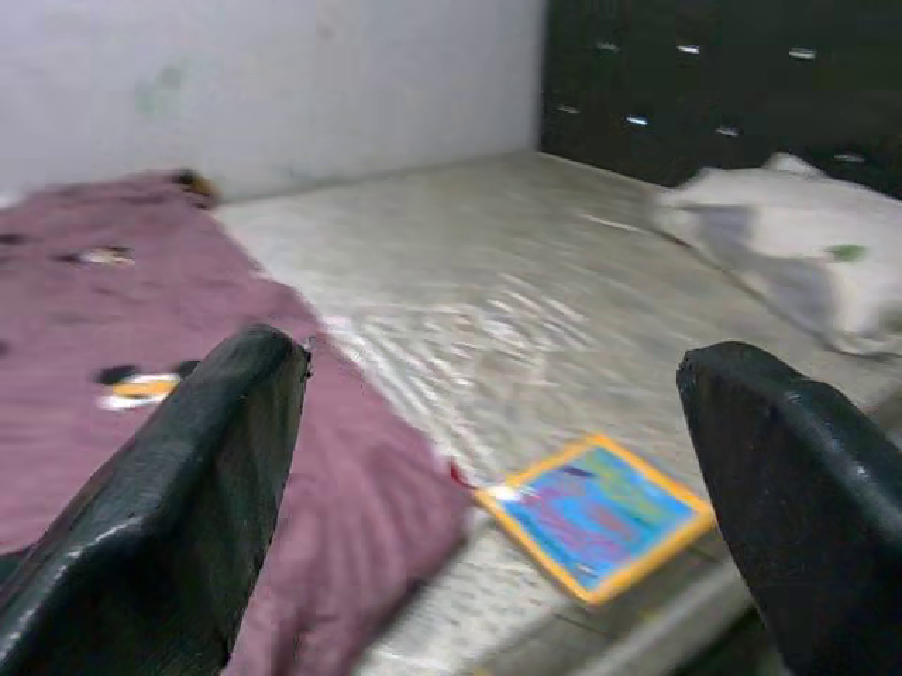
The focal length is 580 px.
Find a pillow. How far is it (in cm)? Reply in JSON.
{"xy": [812, 240], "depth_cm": 87.2}
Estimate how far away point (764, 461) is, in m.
0.077
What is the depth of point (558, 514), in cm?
54.1
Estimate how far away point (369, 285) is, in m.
1.004
